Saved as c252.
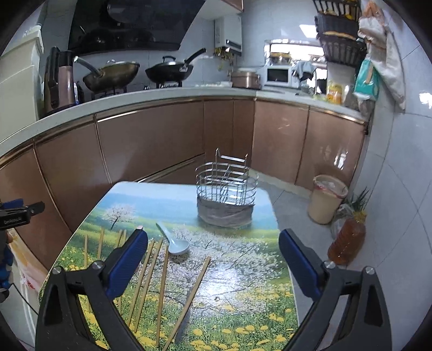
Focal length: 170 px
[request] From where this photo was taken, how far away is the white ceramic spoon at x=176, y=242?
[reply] 36.5 centimeters
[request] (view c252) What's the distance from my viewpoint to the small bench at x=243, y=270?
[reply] 30.9 centimeters
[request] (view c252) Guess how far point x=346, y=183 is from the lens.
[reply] 94.7 centimeters
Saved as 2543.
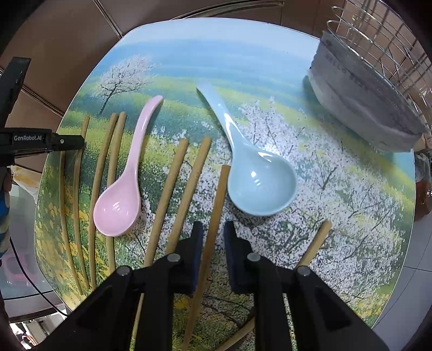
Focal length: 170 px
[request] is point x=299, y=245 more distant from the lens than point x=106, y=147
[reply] No
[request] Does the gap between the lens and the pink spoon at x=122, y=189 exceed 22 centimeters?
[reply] No
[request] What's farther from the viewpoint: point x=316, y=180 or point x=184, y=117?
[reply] Point x=184, y=117
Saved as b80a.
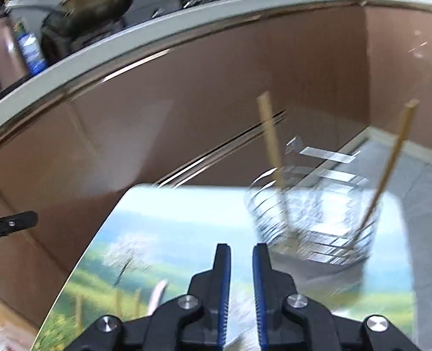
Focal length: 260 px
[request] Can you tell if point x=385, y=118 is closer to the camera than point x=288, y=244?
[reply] No
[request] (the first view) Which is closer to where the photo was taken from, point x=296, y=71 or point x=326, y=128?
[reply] Point x=326, y=128
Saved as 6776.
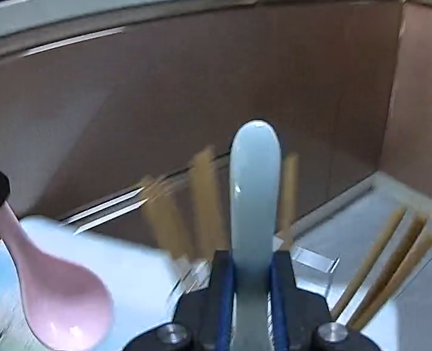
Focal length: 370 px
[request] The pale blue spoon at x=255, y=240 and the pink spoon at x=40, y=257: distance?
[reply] 12.3 centimeters
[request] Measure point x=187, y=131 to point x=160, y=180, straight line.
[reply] 11.1 centimeters
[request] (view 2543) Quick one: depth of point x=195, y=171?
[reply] 13.8 centimeters
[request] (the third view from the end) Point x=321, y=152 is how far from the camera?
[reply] 12.8 centimeters
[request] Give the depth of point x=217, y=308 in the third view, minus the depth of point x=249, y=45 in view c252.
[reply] -132.7 centimeters
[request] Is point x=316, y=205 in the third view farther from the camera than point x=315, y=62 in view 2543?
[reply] Yes
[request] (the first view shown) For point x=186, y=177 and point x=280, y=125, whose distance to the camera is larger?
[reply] Point x=280, y=125
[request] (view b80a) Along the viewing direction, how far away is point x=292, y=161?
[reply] 93.7 centimeters
